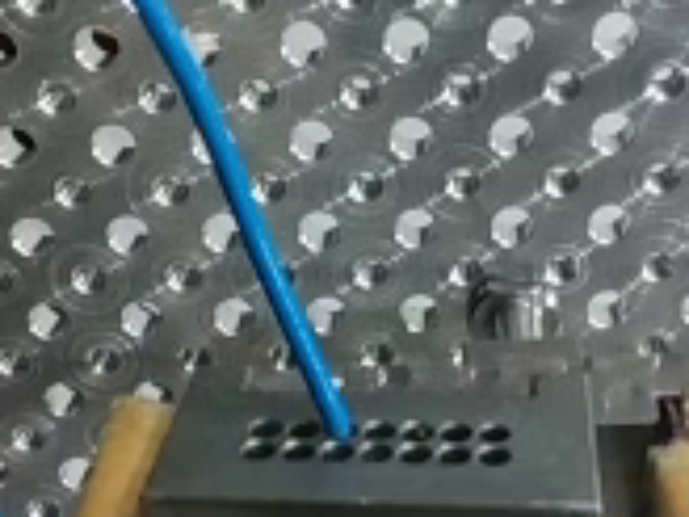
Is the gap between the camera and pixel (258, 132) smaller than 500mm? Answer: yes
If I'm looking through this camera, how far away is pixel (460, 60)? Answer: 245mm
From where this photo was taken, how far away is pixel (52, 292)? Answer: 275mm
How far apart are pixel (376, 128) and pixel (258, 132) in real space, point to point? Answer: 24mm
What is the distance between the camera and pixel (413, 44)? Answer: 244mm
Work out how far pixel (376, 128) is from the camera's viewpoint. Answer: 252mm
